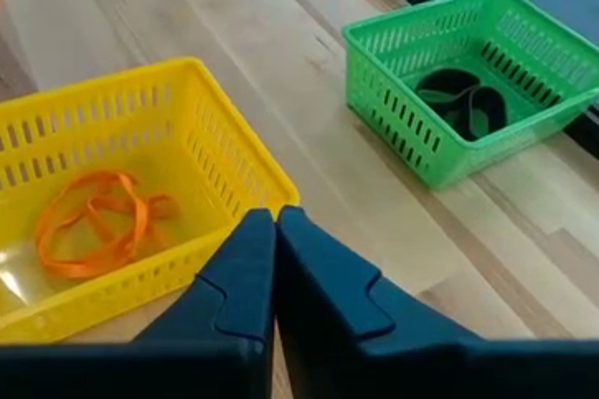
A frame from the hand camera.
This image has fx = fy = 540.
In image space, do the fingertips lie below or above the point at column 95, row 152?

below

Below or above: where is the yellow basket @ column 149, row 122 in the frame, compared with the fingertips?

above

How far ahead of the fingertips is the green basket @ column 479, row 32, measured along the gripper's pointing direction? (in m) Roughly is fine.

0.31 metres

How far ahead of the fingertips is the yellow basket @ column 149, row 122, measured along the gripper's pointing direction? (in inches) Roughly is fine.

8 inches

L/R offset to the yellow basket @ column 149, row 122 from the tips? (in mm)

left 56 millimetres

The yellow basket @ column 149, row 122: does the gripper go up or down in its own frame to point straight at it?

down

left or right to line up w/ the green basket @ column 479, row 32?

right

